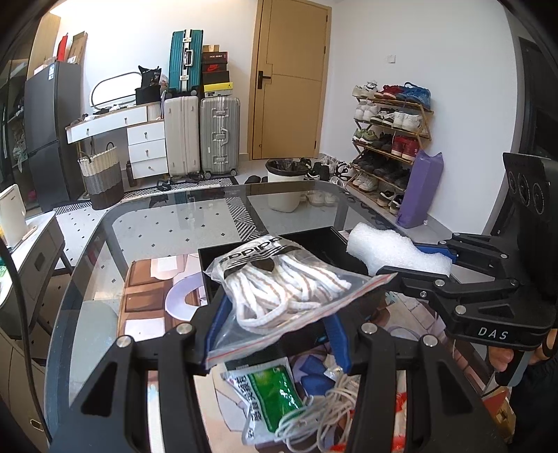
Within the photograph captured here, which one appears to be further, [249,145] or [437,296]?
[249,145]

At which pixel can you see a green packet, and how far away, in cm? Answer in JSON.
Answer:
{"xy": [272, 394], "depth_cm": 15.3}

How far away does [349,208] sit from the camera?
0.54 metres

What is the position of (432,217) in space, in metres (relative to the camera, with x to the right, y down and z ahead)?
(1.207, -0.111, 1.363)

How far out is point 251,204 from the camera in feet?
1.67

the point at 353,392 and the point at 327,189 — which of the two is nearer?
the point at 353,392

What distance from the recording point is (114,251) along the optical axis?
311 mm

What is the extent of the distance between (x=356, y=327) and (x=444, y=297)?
0.07m

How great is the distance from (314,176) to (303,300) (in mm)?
1801

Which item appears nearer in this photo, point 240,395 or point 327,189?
point 240,395

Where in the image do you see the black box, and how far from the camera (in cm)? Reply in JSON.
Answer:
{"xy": [321, 240], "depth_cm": 28.7}

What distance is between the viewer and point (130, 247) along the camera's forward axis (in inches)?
12.85

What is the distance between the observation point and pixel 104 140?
1.38 metres

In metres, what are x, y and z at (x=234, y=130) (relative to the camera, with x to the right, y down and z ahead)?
(-0.375, -0.874, 1.670)

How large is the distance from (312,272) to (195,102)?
182.8cm

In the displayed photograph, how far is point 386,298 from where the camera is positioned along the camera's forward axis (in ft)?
0.90

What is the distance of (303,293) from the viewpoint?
9.0 centimetres

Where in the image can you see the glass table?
(167, 223)

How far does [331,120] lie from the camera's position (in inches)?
88.61

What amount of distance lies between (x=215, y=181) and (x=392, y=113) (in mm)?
1563
